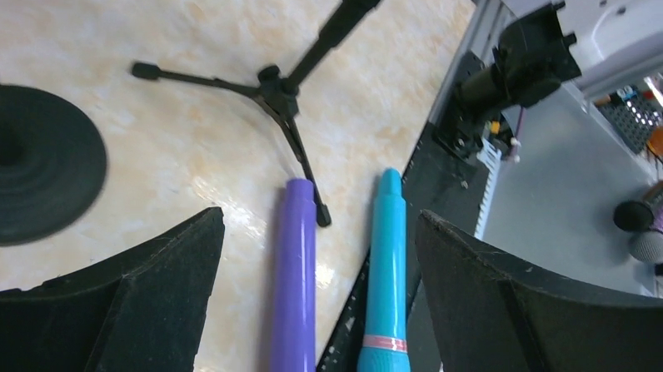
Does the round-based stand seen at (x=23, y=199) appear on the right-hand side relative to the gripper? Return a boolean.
False

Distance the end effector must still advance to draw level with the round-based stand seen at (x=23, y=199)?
52 millimeters

